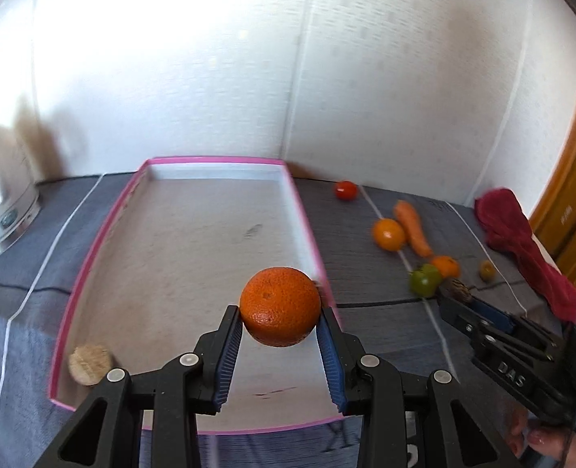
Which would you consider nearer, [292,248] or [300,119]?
[292,248]

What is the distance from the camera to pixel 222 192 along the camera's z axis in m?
0.294

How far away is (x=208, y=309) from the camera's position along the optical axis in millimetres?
176

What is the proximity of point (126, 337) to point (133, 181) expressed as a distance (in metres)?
0.180

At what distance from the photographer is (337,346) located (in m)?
0.084

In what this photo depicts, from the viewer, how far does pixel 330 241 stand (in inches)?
10.19

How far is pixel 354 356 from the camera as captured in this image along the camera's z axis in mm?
77

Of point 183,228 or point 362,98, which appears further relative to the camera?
point 362,98

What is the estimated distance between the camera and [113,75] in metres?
0.207

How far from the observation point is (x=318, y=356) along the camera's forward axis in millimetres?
161

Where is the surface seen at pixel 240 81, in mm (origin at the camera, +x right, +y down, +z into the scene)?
(-54, -182, 253)

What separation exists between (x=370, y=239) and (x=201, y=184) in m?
0.217

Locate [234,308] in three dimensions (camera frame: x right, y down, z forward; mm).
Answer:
(-24, 34, 107)

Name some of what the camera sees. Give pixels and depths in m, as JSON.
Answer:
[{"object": "tangerine", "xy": [280, 306], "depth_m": 0.101}, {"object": "pink-rimmed tray", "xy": [303, 225], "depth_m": 0.228}]

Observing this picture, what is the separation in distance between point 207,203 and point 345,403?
25.4cm

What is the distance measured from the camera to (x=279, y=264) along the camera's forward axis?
0.223 meters

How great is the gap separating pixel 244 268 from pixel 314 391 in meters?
0.117

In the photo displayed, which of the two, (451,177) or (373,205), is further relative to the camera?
(451,177)
